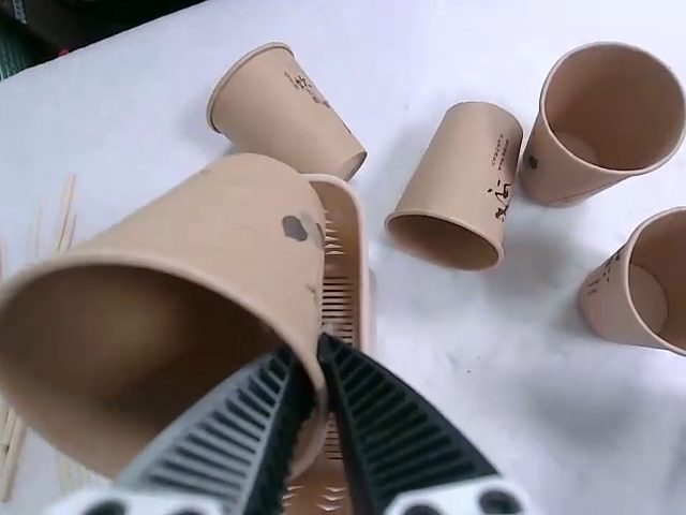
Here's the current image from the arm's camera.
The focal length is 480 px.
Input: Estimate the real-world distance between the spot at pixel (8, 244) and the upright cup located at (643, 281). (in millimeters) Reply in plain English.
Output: The Euclidean distance from the spot at pixel (8, 244) to the upright cup located at (643, 281) measures 477 millimeters.
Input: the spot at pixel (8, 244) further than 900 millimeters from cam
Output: no
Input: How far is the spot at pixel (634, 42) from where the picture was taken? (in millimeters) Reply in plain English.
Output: Seen from the camera, the spot at pixel (634, 42) lies at a depth of 352 millimeters.
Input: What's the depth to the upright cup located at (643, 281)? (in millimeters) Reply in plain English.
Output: The picture puts the upright cup located at (643, 281) at a depth of 322 millimeters.
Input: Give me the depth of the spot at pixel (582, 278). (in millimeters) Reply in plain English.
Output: The distance from the camera to the spot at pixel (582, 278) comes out to 328 millimeters.
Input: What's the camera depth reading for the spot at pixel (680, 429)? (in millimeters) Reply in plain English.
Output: By my estimate, the spot at pixel (680, 429) is 304 millimeters from the camera.
